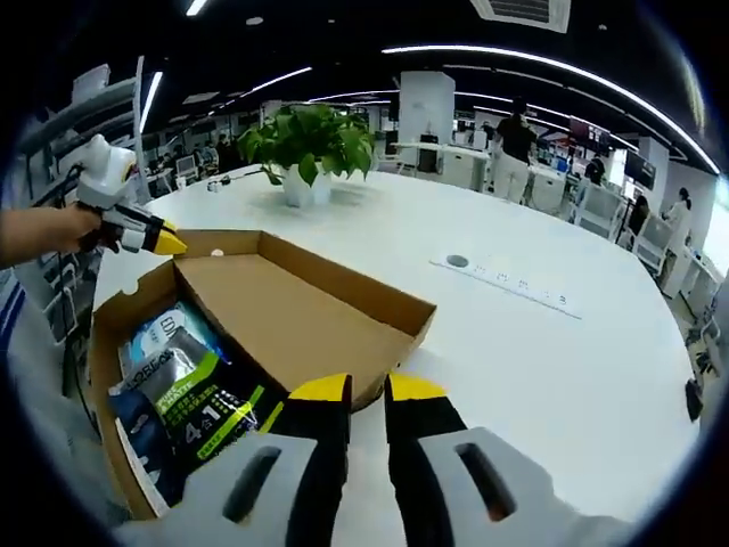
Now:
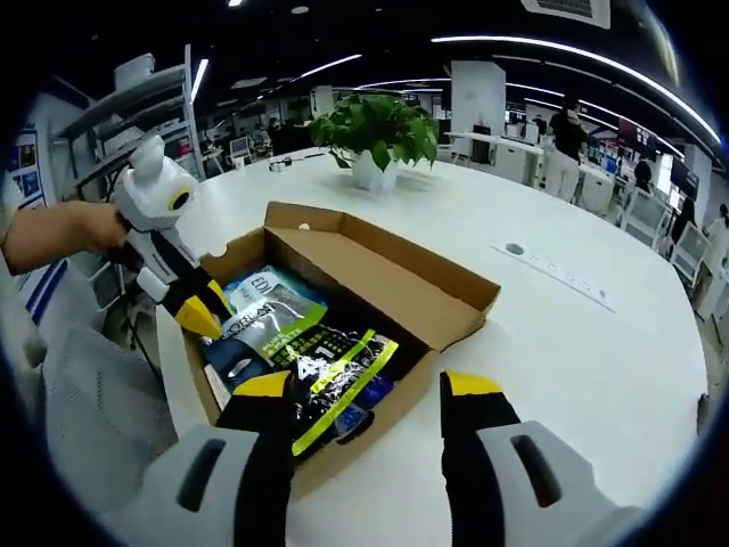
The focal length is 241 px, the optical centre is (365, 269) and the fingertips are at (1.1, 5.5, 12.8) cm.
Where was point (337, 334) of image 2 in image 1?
[226, 390]
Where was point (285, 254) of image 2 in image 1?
[189, 290]
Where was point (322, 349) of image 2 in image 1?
[209, 408]
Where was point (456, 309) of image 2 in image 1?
[383, 337]
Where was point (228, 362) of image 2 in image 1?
[130, 417]
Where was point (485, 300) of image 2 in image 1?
[419, 323]
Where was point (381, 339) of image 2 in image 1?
[269, 398]
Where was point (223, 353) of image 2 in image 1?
[127, 406]
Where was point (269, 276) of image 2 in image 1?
[177, 315]
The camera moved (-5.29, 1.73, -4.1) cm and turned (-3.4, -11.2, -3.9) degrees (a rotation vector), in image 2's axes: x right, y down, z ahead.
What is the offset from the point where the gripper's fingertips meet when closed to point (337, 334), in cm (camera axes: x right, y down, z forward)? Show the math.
Match in image 1: (226, 390)
Lens distortion: too large to triangulate
Depth ~ 19.8 cm
Right of the camera ~ -2.4 cm
Down from the camera ~ 5.5 cm
Offset = (right, down, depth) - fingertips = (-2.4, 5.5, 19.8) - (1.1, 5.5, 12.8) = (-3.5, 0.0, 7.0) cm
Between the fingers? no
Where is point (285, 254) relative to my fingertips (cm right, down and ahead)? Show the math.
Match in image 1: (189, 290)
Lens distortion: too large to triangulate
Depth ~ 29.7 cm
Right of the camera ~ -10.4 cm
Down from the camera ~ -1.9 cm
Offset = (right, down, depth) - fingertips = (-10.4, -1.9, 29.7) - (1.1, 5.5, 12.8) = (-11.5, -7.4, 16.9) cm
Between the fingers? no
